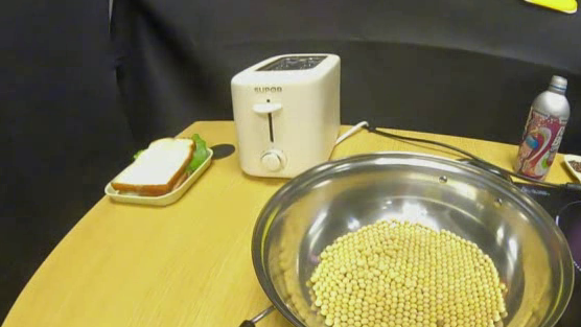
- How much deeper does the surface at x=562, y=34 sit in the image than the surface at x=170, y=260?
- Around 167mm, I think.
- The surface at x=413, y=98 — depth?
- Around 651mm.
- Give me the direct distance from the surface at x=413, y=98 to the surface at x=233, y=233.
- My estimate is 490mm.
